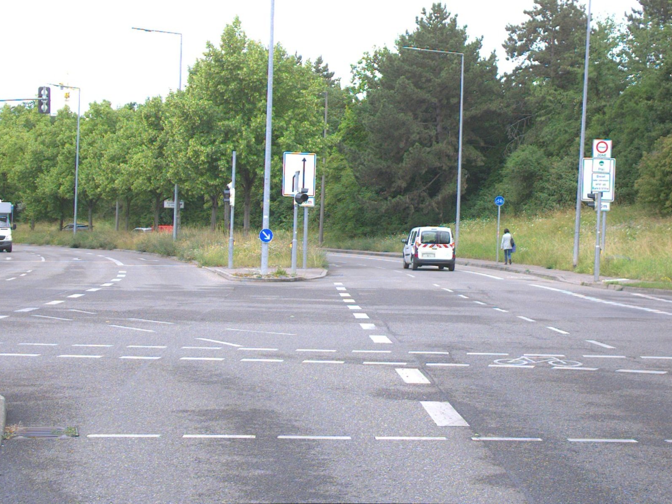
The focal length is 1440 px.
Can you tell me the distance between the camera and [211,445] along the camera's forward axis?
391 inches

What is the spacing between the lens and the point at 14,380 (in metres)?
13.6

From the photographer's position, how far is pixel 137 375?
1438 centimetres

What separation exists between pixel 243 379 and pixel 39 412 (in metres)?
3.03

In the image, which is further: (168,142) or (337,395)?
(168,142)

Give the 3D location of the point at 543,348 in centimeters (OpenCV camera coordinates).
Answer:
(271, 125, 1877)

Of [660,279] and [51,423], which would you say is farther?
[660,279]

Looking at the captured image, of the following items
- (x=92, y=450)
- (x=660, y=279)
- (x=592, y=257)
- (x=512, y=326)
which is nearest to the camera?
(x=92, y=450)

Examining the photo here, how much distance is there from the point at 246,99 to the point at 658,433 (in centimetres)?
5276

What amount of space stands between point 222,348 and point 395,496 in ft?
32.9

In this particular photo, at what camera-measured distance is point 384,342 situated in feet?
64.8

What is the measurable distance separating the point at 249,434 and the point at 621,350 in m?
9.59

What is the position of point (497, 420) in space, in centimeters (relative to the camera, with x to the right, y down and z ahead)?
(128, 133, 1144)

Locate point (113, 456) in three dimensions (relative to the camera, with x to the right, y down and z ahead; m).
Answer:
(-1.45, 1.33, 9.40)

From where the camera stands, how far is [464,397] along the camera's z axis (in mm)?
12975

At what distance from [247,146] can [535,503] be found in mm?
53620

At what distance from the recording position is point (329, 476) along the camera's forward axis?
28.5 ft

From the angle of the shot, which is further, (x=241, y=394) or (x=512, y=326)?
(x=512, y=326)

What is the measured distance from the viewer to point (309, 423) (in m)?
11.1

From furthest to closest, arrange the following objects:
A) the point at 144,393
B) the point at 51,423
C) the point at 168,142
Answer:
the point at 168,142 → the point at 144,393 → the point at 51,423

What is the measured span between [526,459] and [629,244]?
50.1 meters

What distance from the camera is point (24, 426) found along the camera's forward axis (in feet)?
35.9

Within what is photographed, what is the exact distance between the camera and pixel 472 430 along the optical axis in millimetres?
10872
